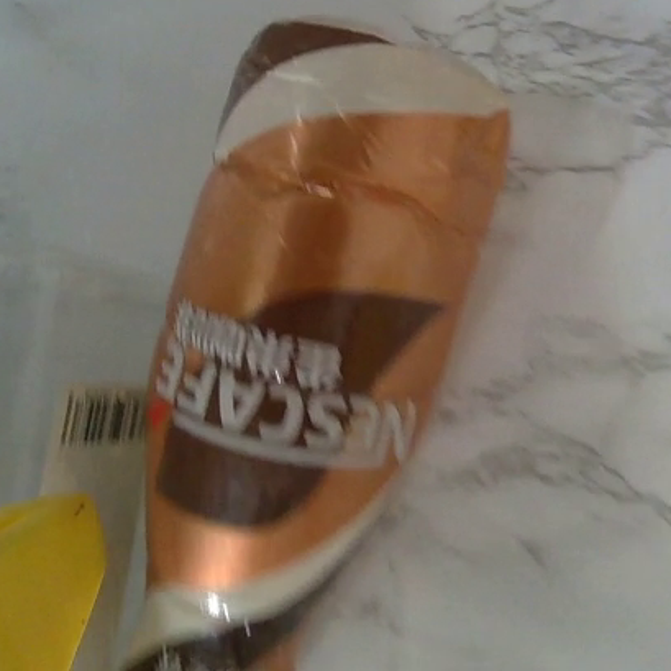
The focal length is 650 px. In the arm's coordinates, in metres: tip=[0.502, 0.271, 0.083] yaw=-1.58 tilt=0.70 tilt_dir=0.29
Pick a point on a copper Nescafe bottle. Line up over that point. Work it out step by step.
Copper Nescafe bottle: pixel (325, 360)
Going straight down, the gripper lands at: (484, 496)
Offset right in the picture ≈ -0.018 m
Offset up in the picture ≈ 0.027 m
Picture right, in the arm's axes = (cos(yaw), sin(yaw)) = (cos(-1.58), sin(-1.58)) = (-0.009, -1.000)
Picture up, in the arm's axes = (-sin(yaw), cos(yaw)) = (1.000, -0.009)
Move = offset right · picture right + offset up · picture up = -0.018 · (-0.009, -1.000) + 0.027 · (1.000, -0.009) = (0.027, 0.018) m
Goal = tip + move = (0.502, 0.271) + (0.027, 0.018) = (0.529, 0.289) m
Distance to move = √(0.027² + 0.018²) = 0.032 m
Lined up to begin with (within 0.02 m)? 0.032 ≥ 0.02, so no
